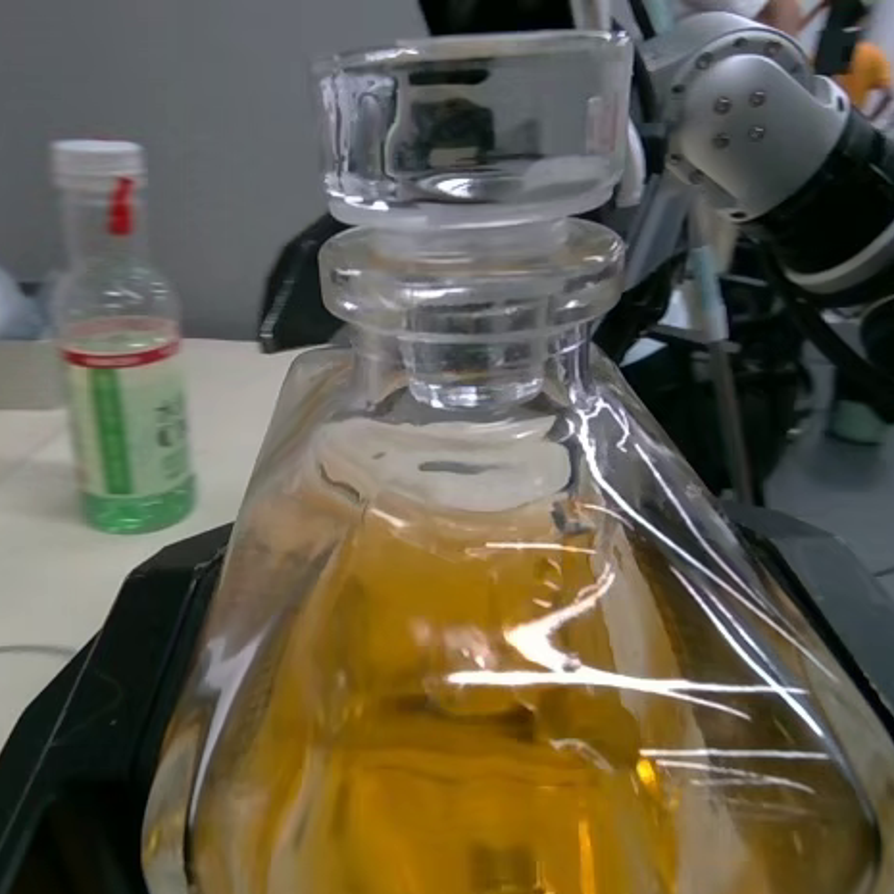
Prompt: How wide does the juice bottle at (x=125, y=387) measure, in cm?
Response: Approximately 5.9cm.

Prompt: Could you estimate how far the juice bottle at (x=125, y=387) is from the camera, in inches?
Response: It's 15.0in away.

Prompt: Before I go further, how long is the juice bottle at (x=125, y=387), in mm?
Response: 196mm, roughly.

